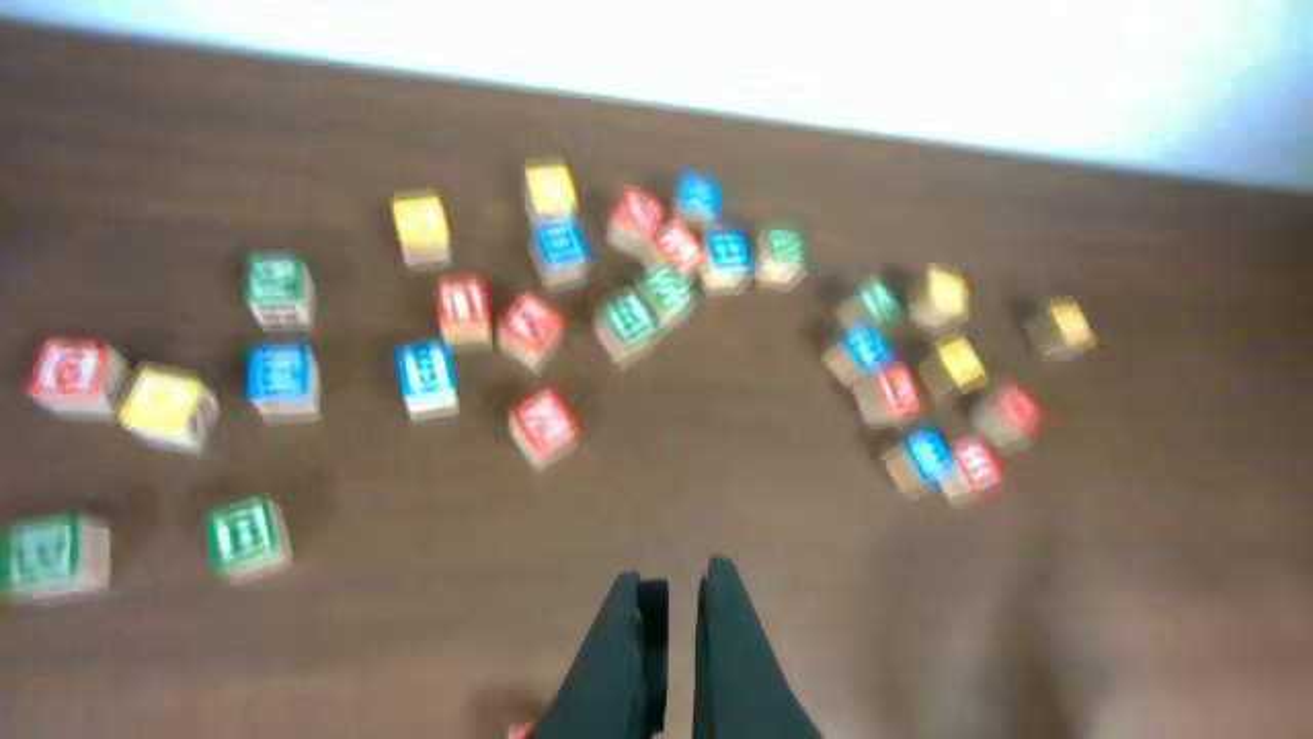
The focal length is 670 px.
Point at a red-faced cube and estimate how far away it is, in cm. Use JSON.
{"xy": [530, 329], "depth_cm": 42.5}
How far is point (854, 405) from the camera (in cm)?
50.0
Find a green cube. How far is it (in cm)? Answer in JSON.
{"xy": [56, 545], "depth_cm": 31.9}
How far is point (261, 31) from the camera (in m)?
0.48
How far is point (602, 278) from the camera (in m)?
0.49
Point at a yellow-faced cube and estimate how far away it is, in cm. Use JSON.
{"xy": [171, 407], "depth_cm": 35.5}
